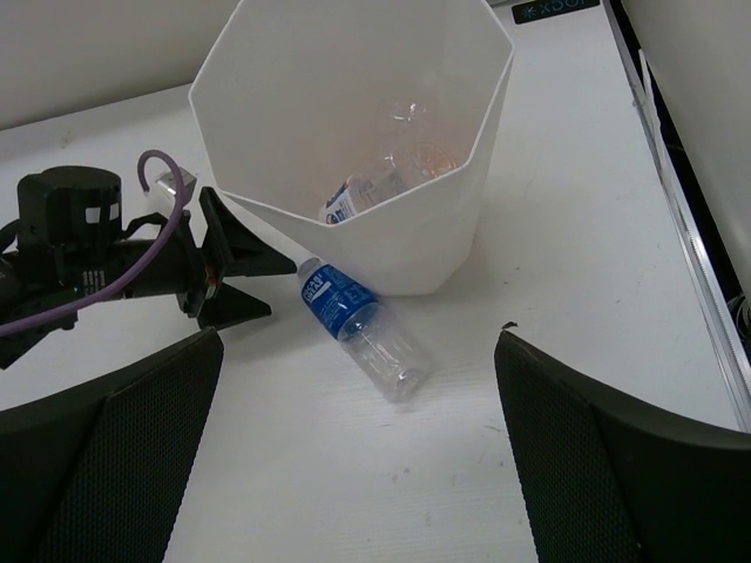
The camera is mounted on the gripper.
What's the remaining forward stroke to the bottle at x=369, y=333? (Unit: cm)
22.2
